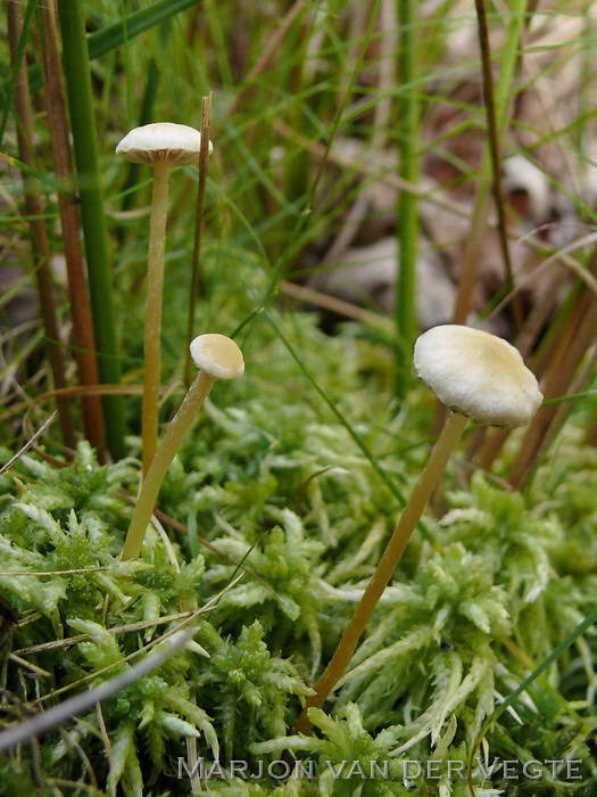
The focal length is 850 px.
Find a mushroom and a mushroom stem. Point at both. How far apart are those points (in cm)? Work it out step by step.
Mushroom: pixel (467, 396), depth: about 10.2 cm
Mushroom stem: pixel (387, 564), depth: about 11.5 cm
Offset across the image: about 2.4 cm
Depth offset = 11.5 - 10.2 = 1.3 cm
Straight-line distance = sqrt(offset across the image^2 + depth offset^2) = sqrt(2.4^2 + 1.3^2) = 2.7 cm
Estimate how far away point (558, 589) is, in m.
0.163
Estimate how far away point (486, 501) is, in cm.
16.9
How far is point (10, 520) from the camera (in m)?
0.131
